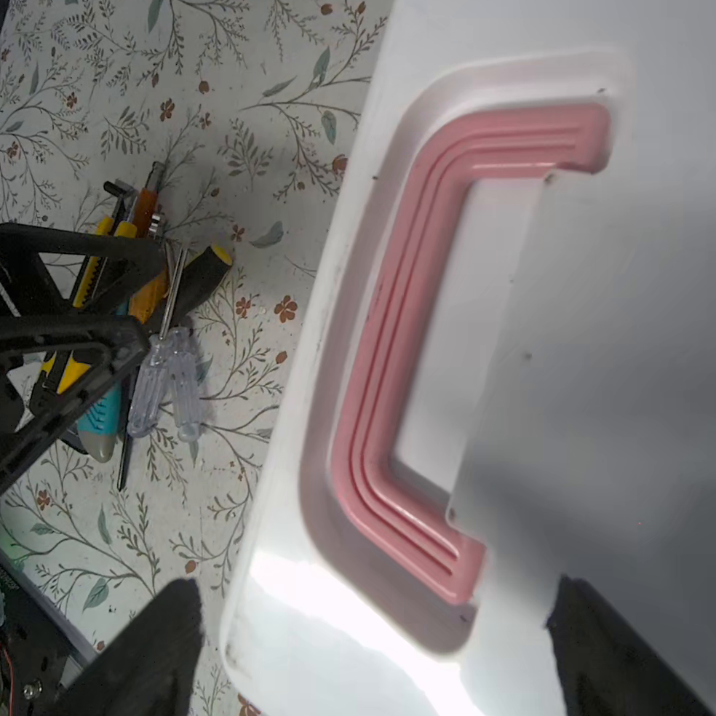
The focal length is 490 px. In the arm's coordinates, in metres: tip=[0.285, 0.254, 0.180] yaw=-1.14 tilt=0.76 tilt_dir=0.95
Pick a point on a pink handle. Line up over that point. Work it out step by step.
Pink handle: at (522, 142)
Spot straight below the gripper: (444, 551)
Gap right in the picture ≈ 0.027 m
Gap up in the picture ≈ 0.104 m
Picture right, in the arm's axes = (cos(yaw), sin(yaw)) = (cos(-1.14), sin(-1.14)) = (0.418, -0.909)
Picture up, in the arm's axes = (-sin(yaw), cos(yaw)) = (0.909, 0.418)
Move = gap right × picture right + gap up × picture up = 0.027 × (0.418, -0.909) + 0.104 × (0.909, 0.418) = (0.106, 0.019) m
Target = tip + move = (0.285, 0.254) + (0.106, 0.019) = (0.391, 0.273) m
Length of the move = √(0.106² + 0.019²) = 0.108 m
Lined up already (within 0.02 m)? 0.108 ≥ 0.02, so no
